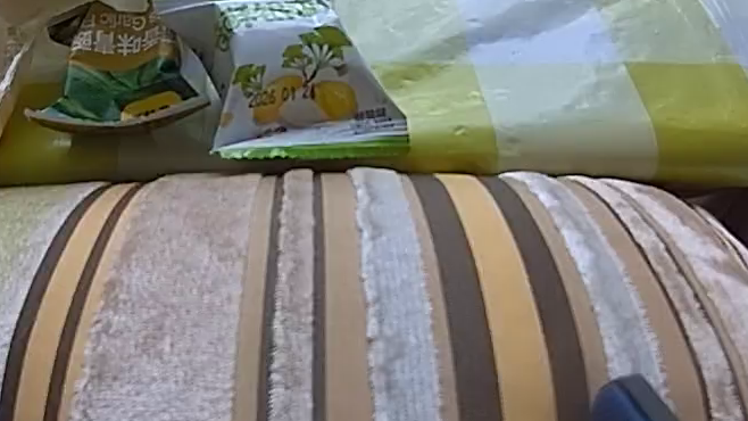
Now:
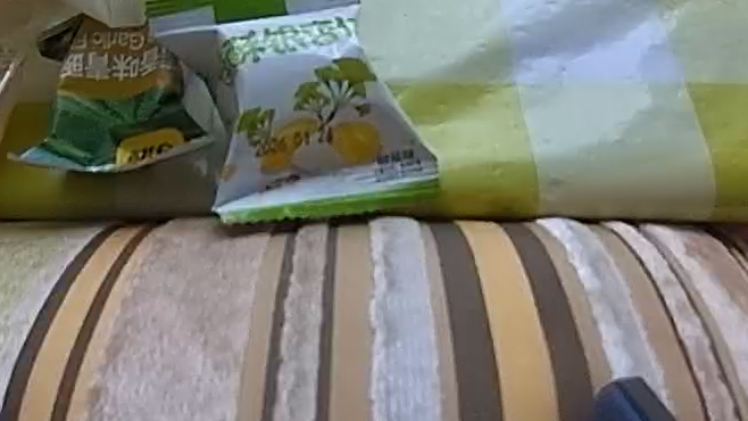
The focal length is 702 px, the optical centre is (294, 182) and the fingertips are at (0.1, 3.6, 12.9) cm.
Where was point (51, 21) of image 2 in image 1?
[61, 9]
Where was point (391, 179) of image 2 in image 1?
[367, 132]
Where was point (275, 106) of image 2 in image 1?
[265, 63]
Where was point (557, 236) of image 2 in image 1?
[533, 190]
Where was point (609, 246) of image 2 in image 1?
[587, 205]
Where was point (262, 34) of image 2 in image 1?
[252, 8]
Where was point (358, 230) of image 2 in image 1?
[341, 180]
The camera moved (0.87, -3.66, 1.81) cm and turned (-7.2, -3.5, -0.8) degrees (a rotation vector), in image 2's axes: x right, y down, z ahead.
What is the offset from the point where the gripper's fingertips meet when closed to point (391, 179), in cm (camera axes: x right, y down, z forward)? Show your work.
Match in image 1: (367, 132)
Lens distortion: small
Corrected for the turn = (367, 132) rotated by (7.2, 3.5, 0.8) degrees = (414, 43)
Parallax in y = 43 − 179 = -136 px
Pixels from centre = 43 − 182 = -139 px
Depth = (focal length × move down − pixels from centre × move ahead) ÷ parallax = (702 × (-3.66) − (-139) × 1.81) ÷ (-136) = (-2569.32 − (-251.59)) ÷ (-136) = -2317.73 ÷ (-136) = 17.0 cm
Right of the camera = (x − centre x) × depth ÷ focal length = (391 − 294) × 17.0 ÷ 702 = 2.3 cm
Down from the camera = (y − centre y) × depth ÷ focal length = (179 − 182) × 17.0 ÷ 702 = -0.1 cm
From the fingertips = (right, down, depth) − fingertips = (2.3, -0.1, 17.0) − (0.1, 3.6, 12.9) = (2.2, -3.7, 4.1) cm
Between the fingers? no
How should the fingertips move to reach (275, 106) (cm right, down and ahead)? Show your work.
Match in image 1: (265, 63)
Lens distortion: small
Corrected for the turn = (265, 63) rotated by (7.2, 3.5, 0.8) degrees = (310, -30)
Parallax in y = -30 − 106 = -136 px
Pixels from centre = -30 − 182 = -212 px
Depth = (focal length × move down − pixels from centre × move ahead) ÷ parallax = (702 × (-3.66) − (-212) × 1.81) ÷ (-136) = (-2569.32 − (-383.72)) ÷ (-136) = -2185.6 ÷ (-136) = 16.1 cm
Right of the camera = (x − centre x) × depth ÷ focal length = (275 − 294) × 16.1 ÷ 702 = -0.4 cm
Down from the camera = (y − centre y) × depth ÷ focal length = (106 − 182) × 16.1 ÷ 702 = -1.7 cm
From the fingertips = (right, down, depth) − fingertips = (-0.4, -1.7, 16.1) − (0.1, 3.6, 12.9) = (-0.5, -5.3, 3.2) cm
Between the fingers? no
